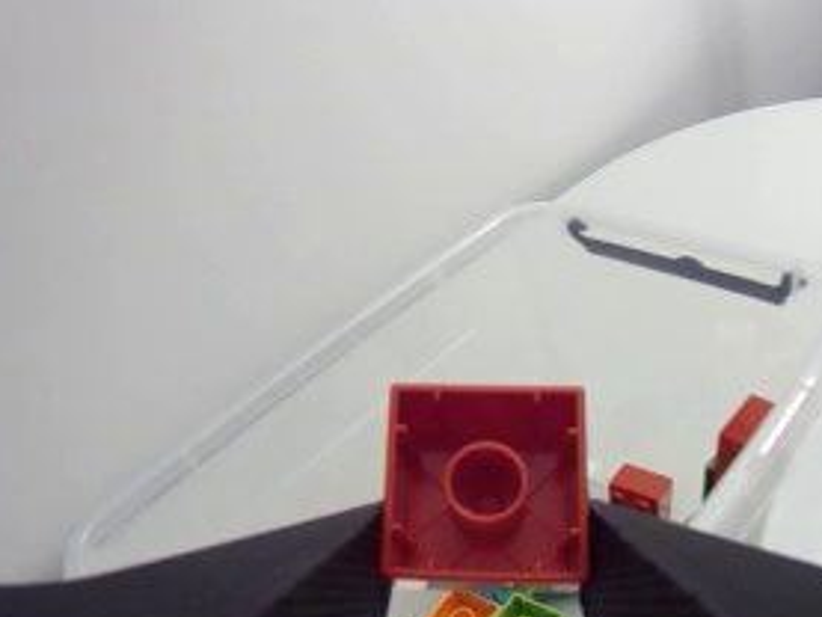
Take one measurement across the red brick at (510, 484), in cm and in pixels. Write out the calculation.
True size ≈ 3.1 cm
Endpoints: (384, 484), (583, 484)
Size in the image = 583 - 384 = 199 px
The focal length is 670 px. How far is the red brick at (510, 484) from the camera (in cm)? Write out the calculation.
Depth = focal length × true size / size in the image = 670 × 3.1 / 199 = 10.4 cm
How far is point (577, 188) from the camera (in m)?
0.752
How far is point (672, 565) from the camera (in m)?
0.067
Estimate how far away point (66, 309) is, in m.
0.426
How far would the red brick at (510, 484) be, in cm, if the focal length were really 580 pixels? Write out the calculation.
Depth = focal length × true size / size in the image = 580 × 3.1 / 199 = 9.0 cm
